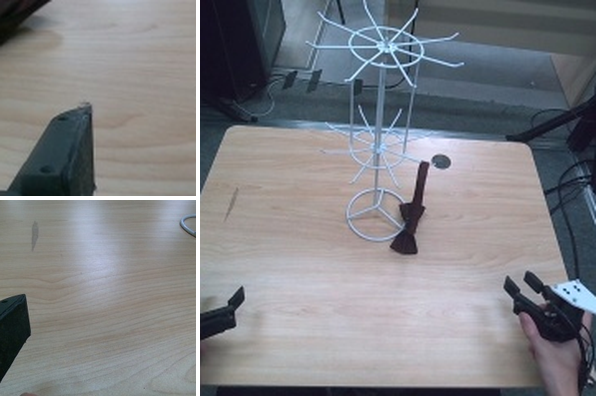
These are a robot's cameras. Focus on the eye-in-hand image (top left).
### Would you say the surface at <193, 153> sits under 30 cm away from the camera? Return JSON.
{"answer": true}

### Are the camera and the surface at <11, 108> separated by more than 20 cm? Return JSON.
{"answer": true}

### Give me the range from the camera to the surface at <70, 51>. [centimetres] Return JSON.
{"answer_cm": 29.3}

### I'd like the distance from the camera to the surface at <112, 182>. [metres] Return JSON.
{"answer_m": 0.195}

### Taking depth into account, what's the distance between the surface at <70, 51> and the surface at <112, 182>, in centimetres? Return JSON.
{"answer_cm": 12.7}

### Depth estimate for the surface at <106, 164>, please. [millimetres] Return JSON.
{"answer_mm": 205}

